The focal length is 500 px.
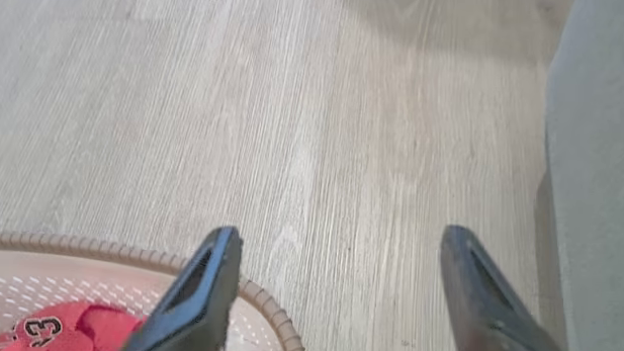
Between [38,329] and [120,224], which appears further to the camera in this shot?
[120,224]

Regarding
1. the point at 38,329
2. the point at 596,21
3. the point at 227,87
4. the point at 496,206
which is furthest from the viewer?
the point at 227,87

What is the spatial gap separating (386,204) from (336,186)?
0.167 ft

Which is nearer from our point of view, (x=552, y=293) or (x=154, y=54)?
(x=552, y=293)

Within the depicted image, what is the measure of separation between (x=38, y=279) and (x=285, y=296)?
18.7cm

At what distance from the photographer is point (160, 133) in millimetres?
529

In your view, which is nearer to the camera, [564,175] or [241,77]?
[564,175]

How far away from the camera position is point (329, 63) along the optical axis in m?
0.548

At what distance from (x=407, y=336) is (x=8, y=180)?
1.387 feet

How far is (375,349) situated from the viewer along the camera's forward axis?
40.7 centimetres

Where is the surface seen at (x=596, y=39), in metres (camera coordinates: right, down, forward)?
(0.167, -0.080, 0.284)

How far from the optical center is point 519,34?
537mm

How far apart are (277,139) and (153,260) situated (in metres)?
0.240

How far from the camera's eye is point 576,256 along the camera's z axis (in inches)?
11.13

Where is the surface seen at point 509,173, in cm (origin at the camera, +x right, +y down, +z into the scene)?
(18.5, -0.2, 46.1)

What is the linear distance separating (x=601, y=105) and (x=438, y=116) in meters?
0.236

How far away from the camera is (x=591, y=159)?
0.273 metres

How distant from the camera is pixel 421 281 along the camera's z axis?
427 millimetres

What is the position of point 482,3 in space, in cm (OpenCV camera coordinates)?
(19.8, -19.9, 56.4)

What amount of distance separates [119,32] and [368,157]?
34.7 cm

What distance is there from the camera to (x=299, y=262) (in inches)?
17.62

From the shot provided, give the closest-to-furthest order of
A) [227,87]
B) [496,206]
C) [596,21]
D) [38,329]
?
[596,21] → [38,329] → [496,206] → [227,87]

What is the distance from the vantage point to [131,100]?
1.822 ft
